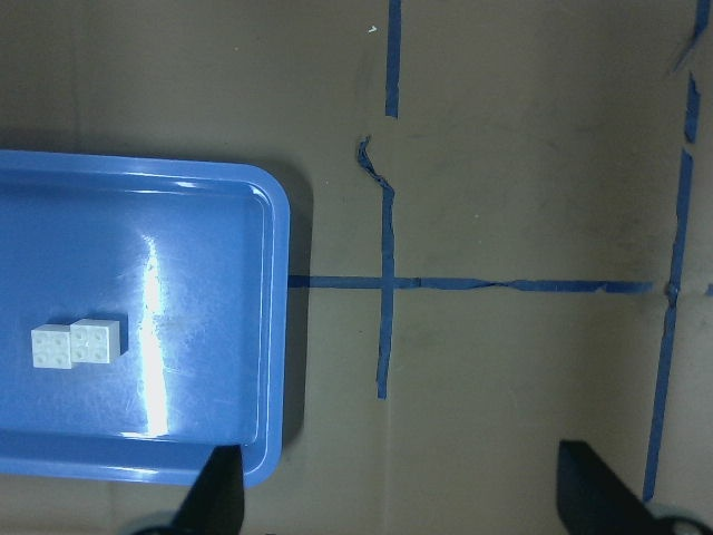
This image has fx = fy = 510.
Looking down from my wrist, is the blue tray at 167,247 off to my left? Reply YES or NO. YES.
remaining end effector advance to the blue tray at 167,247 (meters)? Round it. Around 0.27 meters.
